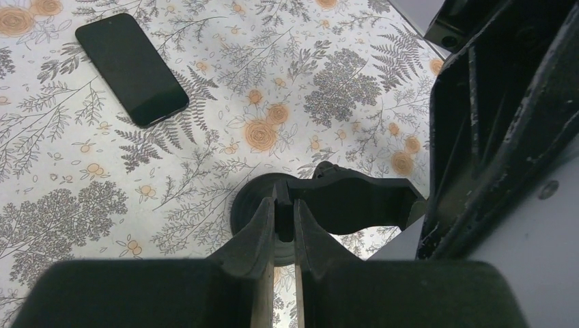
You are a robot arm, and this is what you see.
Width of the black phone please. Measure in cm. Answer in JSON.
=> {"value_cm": 7.1}
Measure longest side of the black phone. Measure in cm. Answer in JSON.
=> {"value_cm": 14.9}
